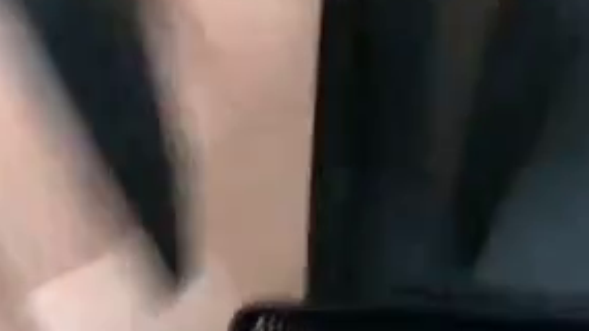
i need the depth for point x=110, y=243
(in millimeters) Approximately 174 millimeters.
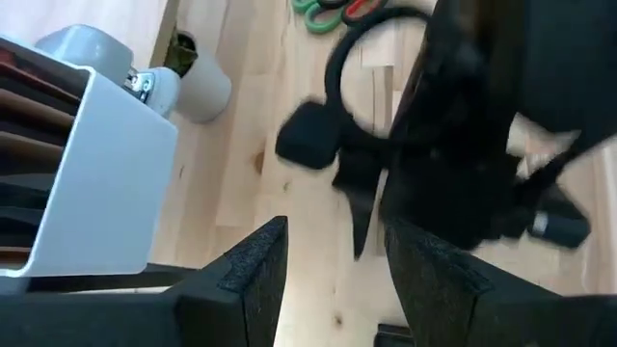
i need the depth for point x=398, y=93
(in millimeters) Approximately 319 millimeters.
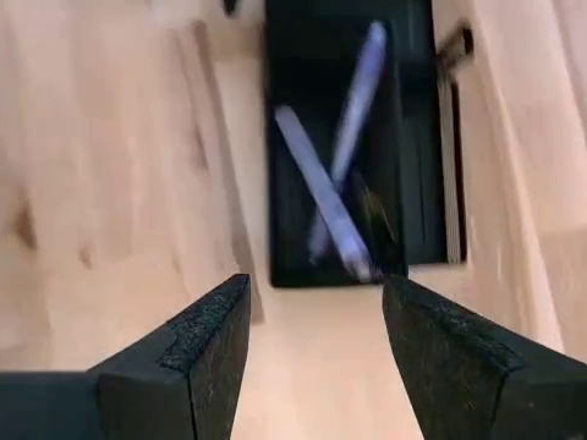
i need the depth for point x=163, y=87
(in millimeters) Approximately 250 millimeters.
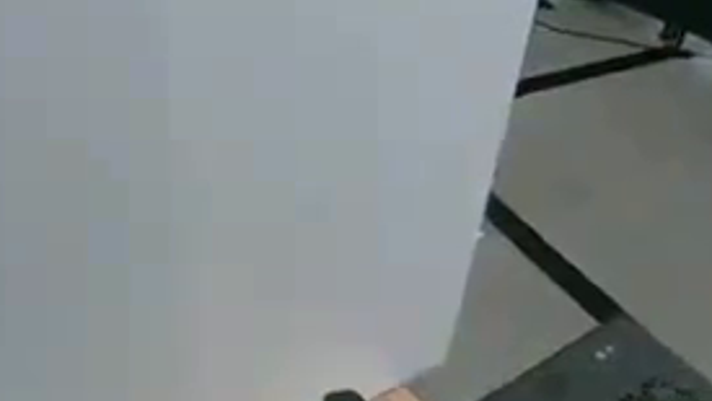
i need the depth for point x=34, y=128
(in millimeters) Approximately 144 millimeters.
